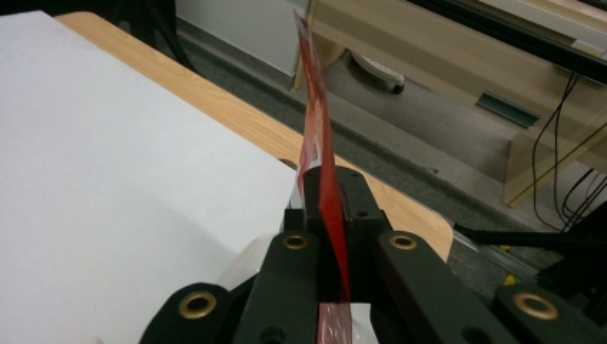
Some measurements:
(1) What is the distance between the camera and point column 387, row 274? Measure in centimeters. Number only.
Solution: 6.5
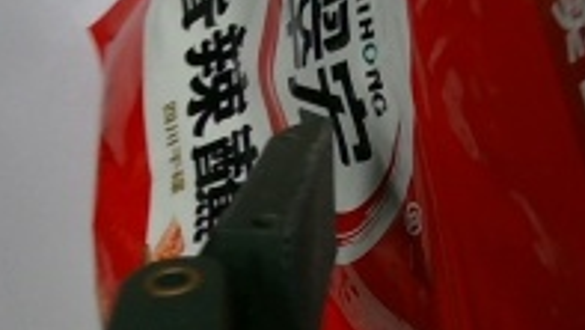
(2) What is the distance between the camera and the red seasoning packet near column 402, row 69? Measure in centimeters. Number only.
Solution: 11.9
